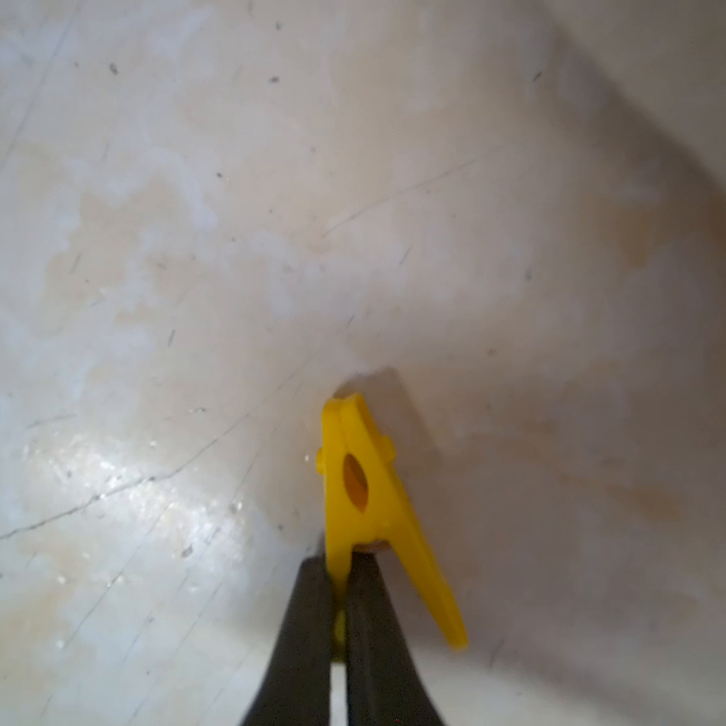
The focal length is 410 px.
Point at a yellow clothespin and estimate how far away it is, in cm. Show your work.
Location: (362, 484)
Edge pixels: (326, 551), (415, 516)
Apparent size = √((415 − 326)² + (551 − 516)²) = 96 px
True size ≈ 2.0 cm
Distance = focal length × true size ÷ apparent size = 410 × 2.0 ÷ 96 = 8.5 cm
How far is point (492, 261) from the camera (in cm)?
8.9
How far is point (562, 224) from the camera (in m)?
0.088
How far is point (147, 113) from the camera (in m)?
0.089
